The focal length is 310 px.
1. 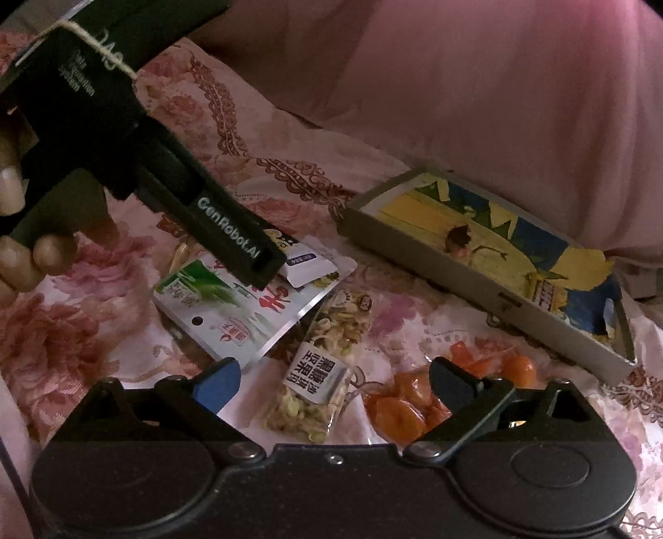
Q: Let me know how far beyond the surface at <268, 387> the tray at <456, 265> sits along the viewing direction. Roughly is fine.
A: 8 cm
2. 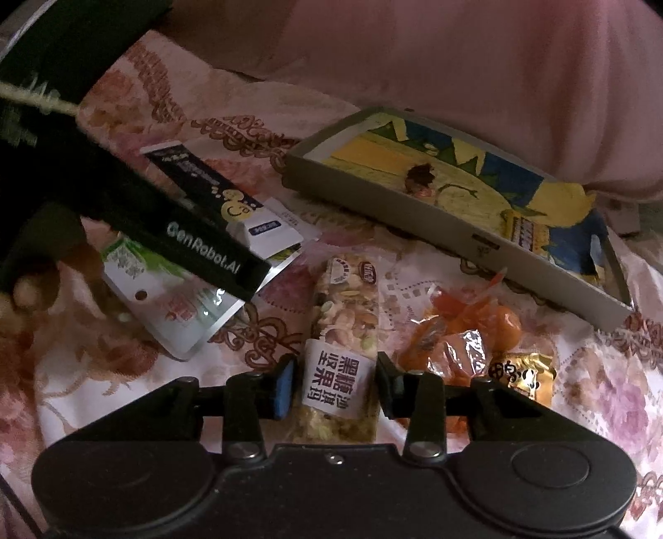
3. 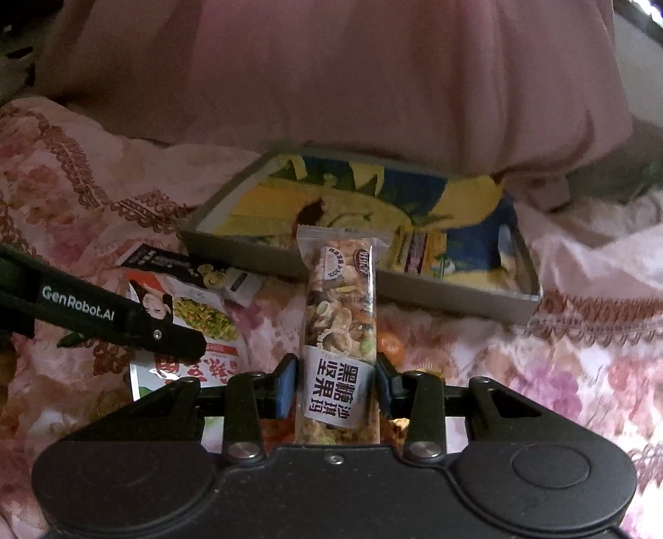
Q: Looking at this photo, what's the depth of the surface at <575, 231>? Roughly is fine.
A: 38 cm
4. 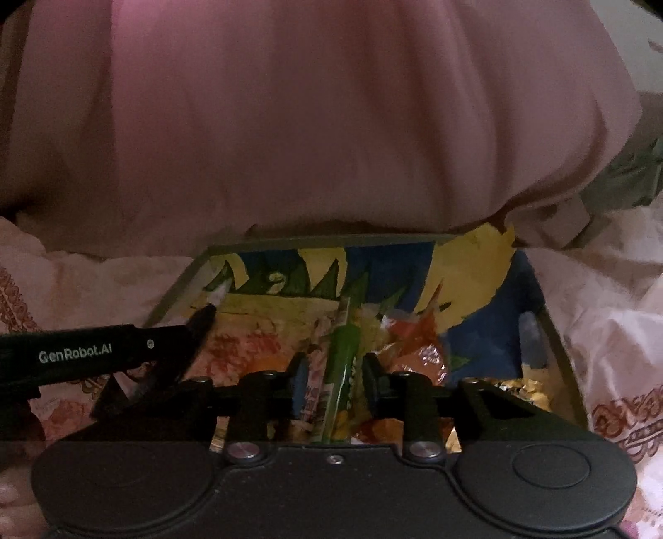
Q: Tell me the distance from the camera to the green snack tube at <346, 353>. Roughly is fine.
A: 20 cm
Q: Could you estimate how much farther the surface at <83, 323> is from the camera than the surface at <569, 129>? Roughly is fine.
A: 4 cm
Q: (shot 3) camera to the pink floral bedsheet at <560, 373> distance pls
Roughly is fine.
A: 22 cm
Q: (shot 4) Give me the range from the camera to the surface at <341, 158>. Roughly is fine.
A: 40 cm
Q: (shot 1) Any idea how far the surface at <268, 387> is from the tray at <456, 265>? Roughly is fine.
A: 19 cm
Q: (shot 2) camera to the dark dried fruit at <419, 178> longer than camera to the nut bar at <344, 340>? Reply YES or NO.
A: YES
